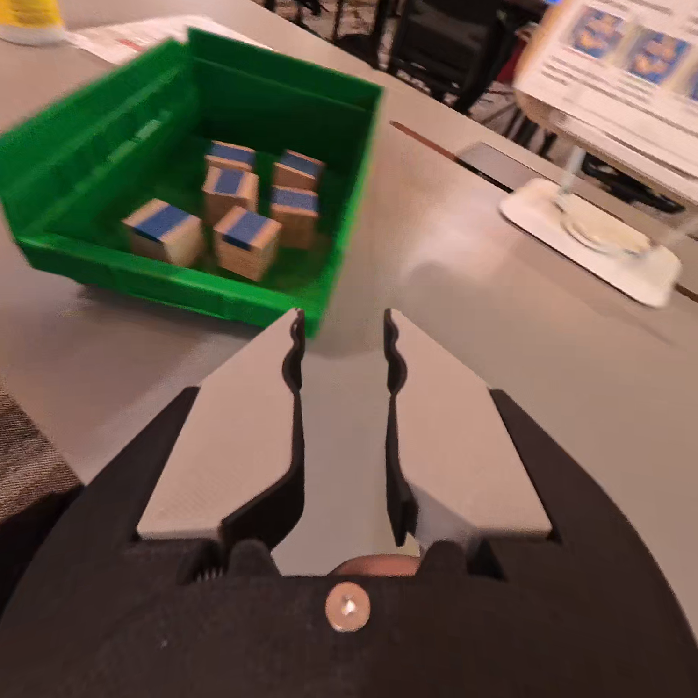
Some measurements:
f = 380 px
- z offset the point at (148, 111) from the point at (68, 289) (cm): 5.6
- z offset the point at (375, 463) from the point at (284, 338) (cm): 14.5
- z offset the point at (219, 134) from the point at (312, 483) (cm): 20.8
